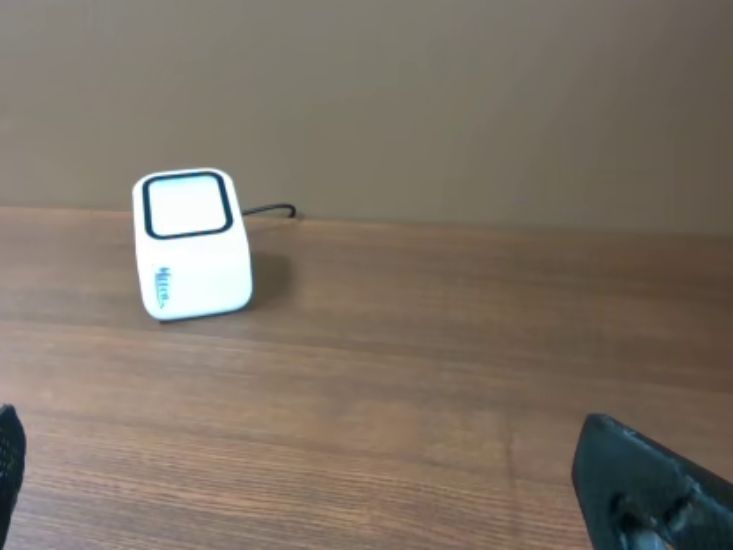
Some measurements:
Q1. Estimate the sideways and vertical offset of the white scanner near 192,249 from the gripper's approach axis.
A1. Left by 0.088m and down by 0.134m

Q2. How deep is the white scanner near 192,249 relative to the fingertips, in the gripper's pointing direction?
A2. About 0.342m

